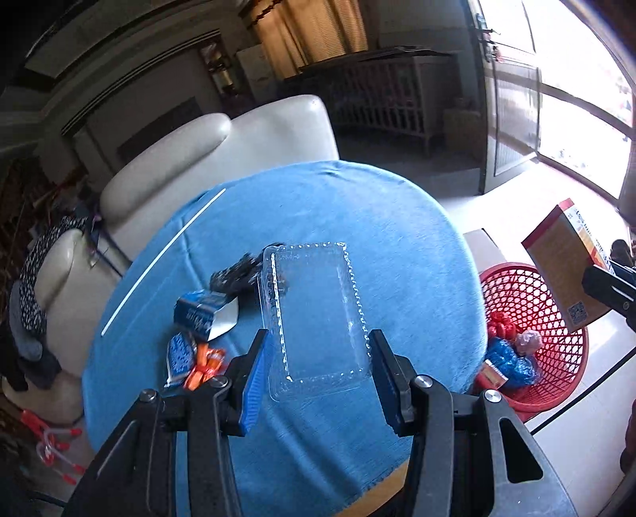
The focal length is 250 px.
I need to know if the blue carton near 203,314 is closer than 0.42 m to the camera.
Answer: Yes
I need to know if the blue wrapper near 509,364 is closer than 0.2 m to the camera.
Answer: No
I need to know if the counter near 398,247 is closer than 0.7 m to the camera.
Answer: Yes
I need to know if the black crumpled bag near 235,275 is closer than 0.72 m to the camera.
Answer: Yes
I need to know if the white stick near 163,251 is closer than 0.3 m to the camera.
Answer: No
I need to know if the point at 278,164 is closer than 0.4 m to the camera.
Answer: No
